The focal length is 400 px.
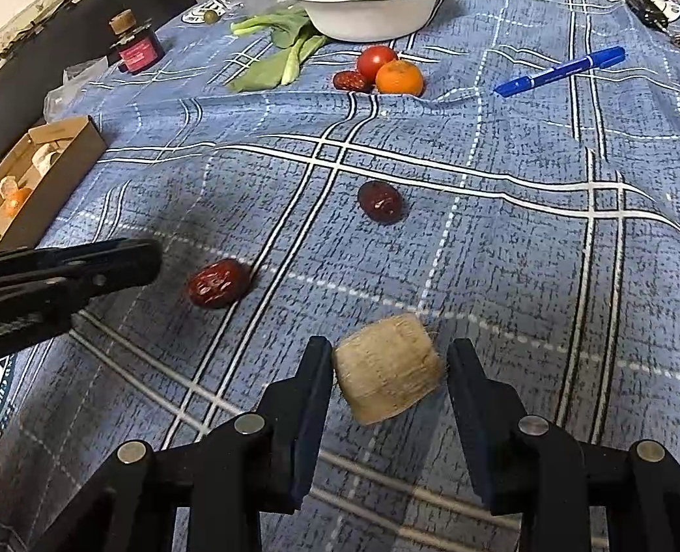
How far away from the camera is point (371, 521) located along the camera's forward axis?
0.410ft

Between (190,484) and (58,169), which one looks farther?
(58,169)

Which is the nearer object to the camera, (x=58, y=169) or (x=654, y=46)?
(x=654, y=46)

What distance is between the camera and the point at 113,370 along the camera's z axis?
192 mm

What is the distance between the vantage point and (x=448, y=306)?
164mm

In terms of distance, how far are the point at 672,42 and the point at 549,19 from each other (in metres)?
0.127

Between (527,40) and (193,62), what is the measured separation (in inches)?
14.27

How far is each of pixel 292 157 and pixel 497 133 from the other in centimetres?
12.3

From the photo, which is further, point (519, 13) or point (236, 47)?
point (236, 47)

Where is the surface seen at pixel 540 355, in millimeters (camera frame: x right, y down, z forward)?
(77, 32, 141)

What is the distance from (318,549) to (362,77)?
278 millimetres

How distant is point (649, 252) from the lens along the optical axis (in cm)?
13.8

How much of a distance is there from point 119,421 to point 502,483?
0.606 feet

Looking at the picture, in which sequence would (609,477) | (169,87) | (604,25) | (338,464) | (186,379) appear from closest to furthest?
(609,477)
(338,464)
(186,379)
(604,25)
(169,87)

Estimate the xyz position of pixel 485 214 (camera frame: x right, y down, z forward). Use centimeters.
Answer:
(7.0, -2.9, 18.3)

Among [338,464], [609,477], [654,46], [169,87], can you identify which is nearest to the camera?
[609,477]

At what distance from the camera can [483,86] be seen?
0.233m

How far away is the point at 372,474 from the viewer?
0.442 ft

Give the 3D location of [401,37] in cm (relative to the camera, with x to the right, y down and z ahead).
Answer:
(4.9, -20.6, 29.8)

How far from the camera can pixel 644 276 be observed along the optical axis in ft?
0.449

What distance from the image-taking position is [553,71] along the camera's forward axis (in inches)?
8.84

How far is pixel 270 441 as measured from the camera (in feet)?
0.263

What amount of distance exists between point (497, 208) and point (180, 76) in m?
0.382
